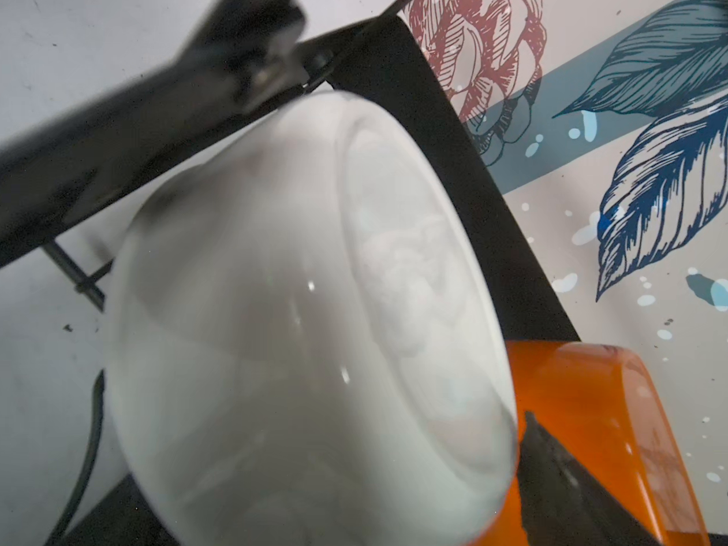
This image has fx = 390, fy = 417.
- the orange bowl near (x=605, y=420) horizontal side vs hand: right
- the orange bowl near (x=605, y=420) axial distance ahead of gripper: 1.1 in
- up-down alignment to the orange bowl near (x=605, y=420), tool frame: 1.1 in down
